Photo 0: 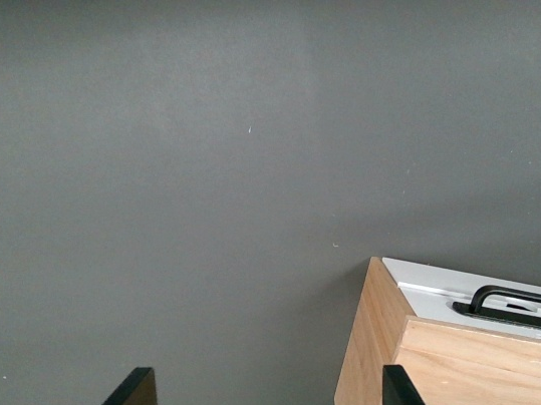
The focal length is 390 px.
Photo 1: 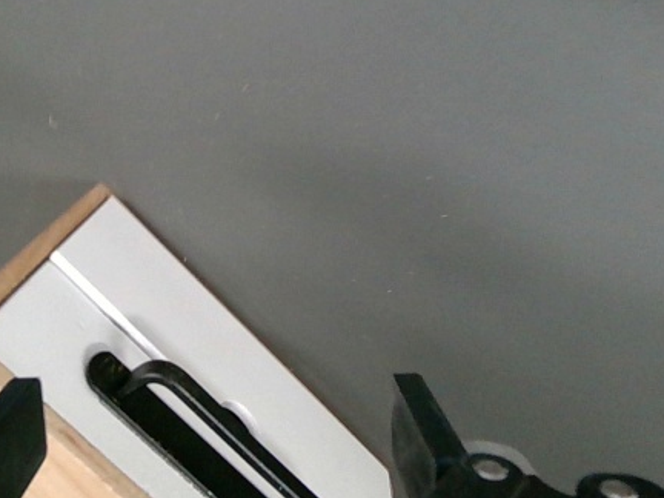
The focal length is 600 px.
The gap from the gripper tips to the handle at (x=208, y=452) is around 19 cm.
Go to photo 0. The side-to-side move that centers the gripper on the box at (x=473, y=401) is 20 cm right.
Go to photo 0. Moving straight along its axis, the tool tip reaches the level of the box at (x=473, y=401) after 23 cm.
